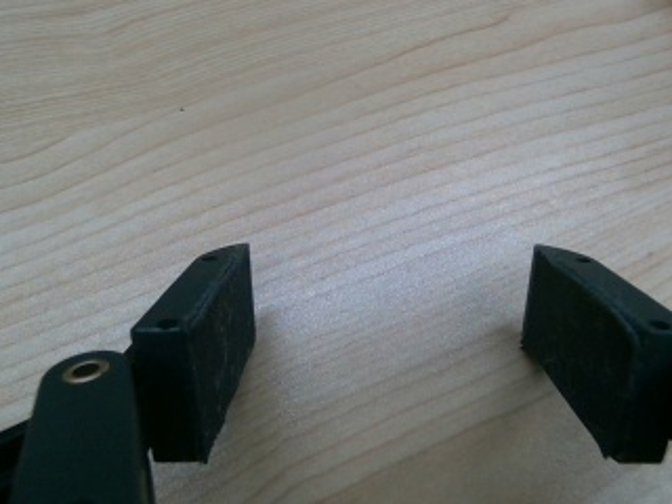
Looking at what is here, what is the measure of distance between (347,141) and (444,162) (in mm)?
29

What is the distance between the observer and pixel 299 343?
10.6cm

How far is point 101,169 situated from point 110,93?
0.032m

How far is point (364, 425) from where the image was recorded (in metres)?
0.097

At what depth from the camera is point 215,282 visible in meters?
0.078

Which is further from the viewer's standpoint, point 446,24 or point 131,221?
point 446,24

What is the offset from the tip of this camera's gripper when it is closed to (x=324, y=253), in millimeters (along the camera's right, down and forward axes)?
(-15, -7, 5)

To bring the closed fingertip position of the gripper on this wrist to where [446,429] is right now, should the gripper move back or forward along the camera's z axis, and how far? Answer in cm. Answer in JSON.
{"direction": "back", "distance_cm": 1.7}

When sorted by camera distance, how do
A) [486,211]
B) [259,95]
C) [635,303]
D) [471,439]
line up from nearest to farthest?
1. [635,303]
2. [471,439]
3. [486,211]
4. [259,95]

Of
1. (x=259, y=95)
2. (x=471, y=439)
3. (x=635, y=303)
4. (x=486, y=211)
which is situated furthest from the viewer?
(x=259, y=95)

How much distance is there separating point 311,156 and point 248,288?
0.056m

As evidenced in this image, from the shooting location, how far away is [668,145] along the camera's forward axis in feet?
0.440

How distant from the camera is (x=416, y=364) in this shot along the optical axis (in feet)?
0.338

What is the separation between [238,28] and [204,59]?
0.020m

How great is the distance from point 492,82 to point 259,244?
0.310ft

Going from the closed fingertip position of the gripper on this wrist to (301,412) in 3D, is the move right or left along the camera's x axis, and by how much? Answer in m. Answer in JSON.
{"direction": "left", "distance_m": 0.020}

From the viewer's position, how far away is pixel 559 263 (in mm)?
79

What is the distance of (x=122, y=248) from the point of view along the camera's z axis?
11.9cm

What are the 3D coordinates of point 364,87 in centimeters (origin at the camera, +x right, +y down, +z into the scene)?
(0.9, -5.4, 14.9)

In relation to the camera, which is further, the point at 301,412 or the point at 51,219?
the point at 51,219

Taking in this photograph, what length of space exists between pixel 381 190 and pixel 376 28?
0.074m

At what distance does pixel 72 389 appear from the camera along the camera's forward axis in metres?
0.062

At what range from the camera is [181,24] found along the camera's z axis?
0.167 metres

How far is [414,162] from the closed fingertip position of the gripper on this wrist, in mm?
40

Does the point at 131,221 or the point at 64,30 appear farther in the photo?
the point at 64,30

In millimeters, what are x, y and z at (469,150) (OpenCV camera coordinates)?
(40, -30, 135)

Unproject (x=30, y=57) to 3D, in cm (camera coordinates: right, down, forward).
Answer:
(-10.5, -6.7, 15.9)
